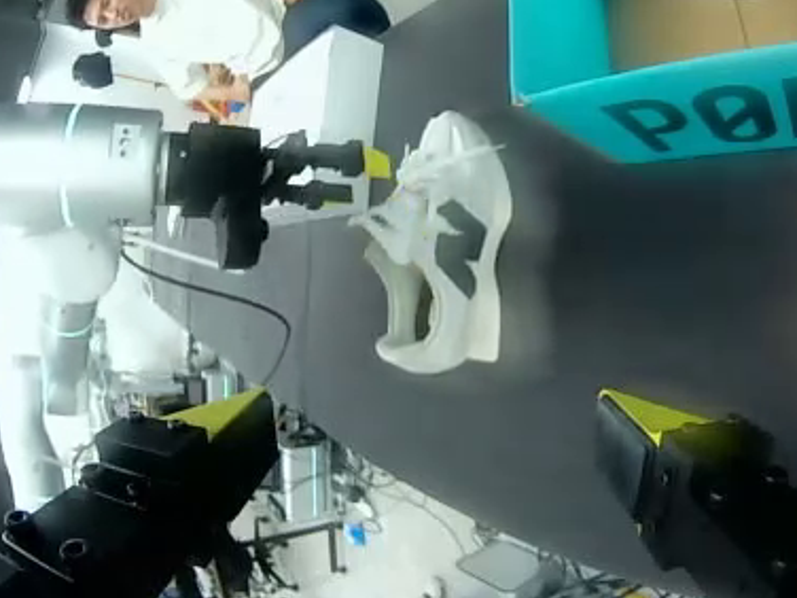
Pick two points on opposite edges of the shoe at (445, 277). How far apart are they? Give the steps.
Real size ≈ 23.1 cm
Edge pixels: (420, 146), (461, 362)
Size in pixels = √((461 - 420)² + (362 - 146)²) = 220 px
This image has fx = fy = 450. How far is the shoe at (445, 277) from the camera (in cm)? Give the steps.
Depth = focal length · real size / size in pixels = 450 · 23.1 / 220 = 47.2 cm
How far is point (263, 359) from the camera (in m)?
0.96
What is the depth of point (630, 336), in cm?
36.0
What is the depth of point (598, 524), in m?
0.35
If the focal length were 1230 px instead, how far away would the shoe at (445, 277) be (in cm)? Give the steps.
Depth = focal length · real size / size in pixels = 1230 · 23.1 / 220 = 129.2 cm
